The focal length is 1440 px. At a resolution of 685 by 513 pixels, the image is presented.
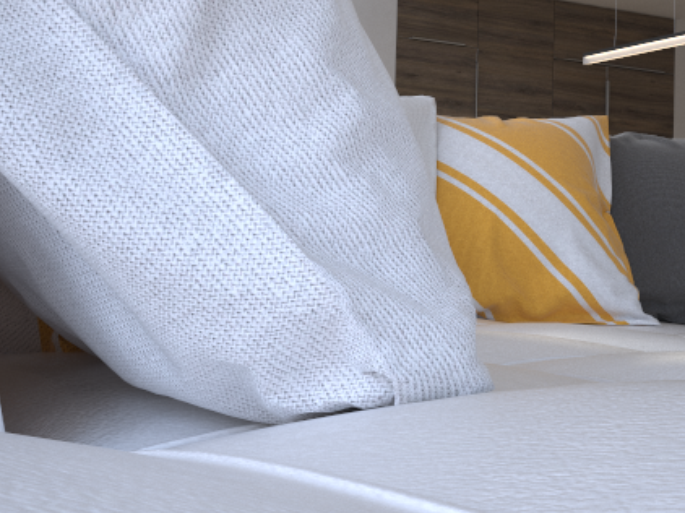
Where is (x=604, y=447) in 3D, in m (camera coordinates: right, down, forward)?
(0.07, 0.05, 0.37)

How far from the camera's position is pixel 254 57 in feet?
1.97

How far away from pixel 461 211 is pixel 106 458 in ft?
7.01

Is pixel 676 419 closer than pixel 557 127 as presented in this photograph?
Yes

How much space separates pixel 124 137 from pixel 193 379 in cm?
10

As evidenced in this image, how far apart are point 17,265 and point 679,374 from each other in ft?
1.46

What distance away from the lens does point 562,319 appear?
2.45 meters

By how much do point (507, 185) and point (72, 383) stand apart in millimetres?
1780

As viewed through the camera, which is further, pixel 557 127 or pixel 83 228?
pixel 557 127

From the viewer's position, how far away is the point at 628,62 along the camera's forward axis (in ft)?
32.0

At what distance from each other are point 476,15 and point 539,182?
6.89m

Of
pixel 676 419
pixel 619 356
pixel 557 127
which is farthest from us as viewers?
pixel 557 127

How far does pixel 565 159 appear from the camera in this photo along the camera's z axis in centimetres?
255

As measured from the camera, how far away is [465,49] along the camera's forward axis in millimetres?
9160

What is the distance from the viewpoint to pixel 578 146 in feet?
8.53

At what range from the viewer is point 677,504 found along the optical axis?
12.0 inches

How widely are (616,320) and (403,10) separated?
6722 millimetres

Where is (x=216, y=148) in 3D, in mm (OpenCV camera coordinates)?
(-50, -43, 580)

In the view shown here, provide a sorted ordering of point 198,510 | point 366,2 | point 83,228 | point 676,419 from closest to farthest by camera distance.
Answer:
point 198,510 → point 676,419 → point 83,228 → point 366,2

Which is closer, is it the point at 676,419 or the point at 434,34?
the point at 676,419

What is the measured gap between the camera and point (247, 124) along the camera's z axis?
0.59 meters

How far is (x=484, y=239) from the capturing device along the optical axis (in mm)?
2418

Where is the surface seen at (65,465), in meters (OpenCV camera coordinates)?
(-0.05, 0.04, 0.29)
